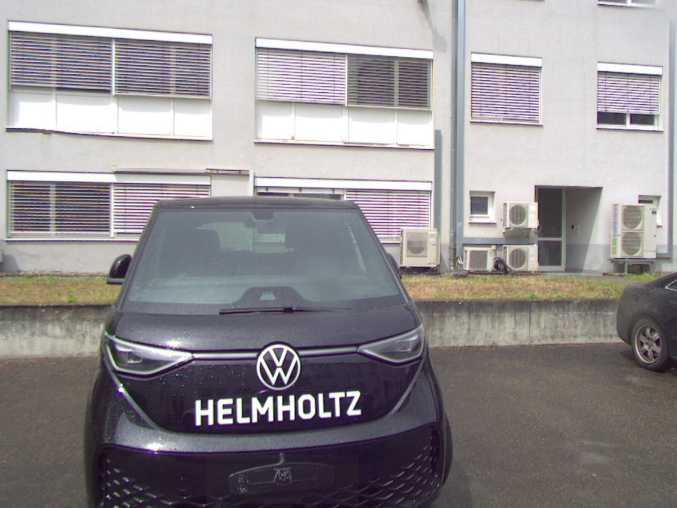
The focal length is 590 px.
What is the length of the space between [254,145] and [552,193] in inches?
363

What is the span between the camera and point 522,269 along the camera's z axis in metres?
14.2

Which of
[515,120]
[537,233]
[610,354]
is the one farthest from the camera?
[537,233]

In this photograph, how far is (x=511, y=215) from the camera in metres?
14.2

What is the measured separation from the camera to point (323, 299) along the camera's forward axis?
333 cm

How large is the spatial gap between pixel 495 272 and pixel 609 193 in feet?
12.9

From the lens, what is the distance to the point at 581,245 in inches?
640

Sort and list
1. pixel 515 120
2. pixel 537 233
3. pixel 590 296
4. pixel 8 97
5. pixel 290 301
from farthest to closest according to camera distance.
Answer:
1. pixel 537 233
2. pixel 515 120
3. pixel 8 97
4. pixel 590 296
5. pixel 290 301

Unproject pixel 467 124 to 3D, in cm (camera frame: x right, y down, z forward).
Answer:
(313, -302, 1444)

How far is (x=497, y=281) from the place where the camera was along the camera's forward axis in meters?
12.1

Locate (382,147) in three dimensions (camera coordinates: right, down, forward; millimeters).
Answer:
(1030, -2432, 14028)

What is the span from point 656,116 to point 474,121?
16.9ft

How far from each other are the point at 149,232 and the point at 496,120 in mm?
12272

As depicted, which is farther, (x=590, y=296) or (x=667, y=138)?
(x=667, y=138)

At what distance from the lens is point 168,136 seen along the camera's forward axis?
1314cm

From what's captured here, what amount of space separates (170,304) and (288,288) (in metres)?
0.66

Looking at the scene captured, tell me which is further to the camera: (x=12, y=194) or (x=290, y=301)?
(x=12, y=194)

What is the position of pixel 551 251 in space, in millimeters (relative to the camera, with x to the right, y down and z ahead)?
(6364, -76, 17824)

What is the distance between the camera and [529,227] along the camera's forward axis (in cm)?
1453

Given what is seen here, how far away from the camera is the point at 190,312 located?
3166mm

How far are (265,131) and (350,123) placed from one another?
2018 millimetres

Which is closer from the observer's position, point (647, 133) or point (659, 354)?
point (659, 354)

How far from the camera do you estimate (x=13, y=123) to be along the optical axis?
41.7 ft
